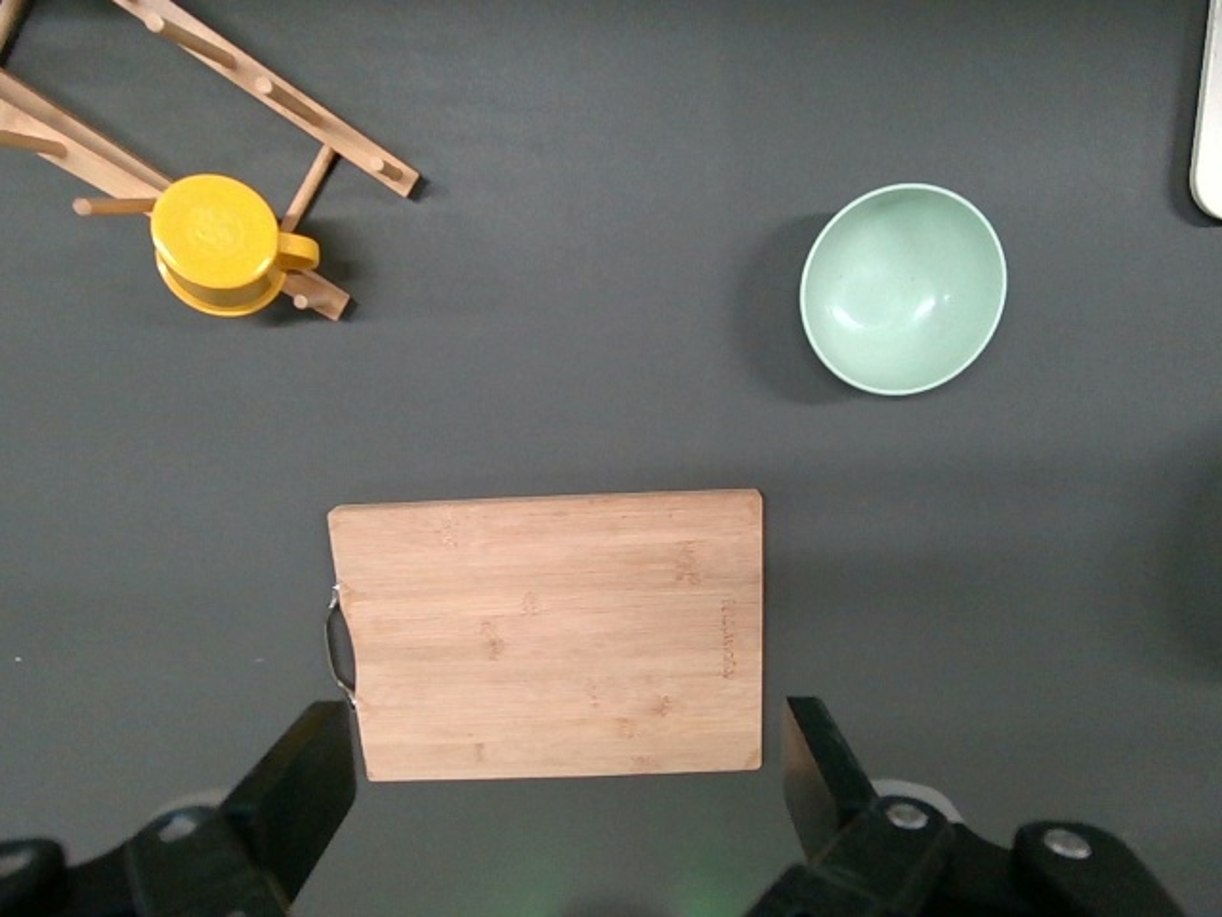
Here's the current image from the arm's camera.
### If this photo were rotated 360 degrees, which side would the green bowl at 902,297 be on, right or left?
right

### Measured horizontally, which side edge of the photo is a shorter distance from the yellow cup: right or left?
left

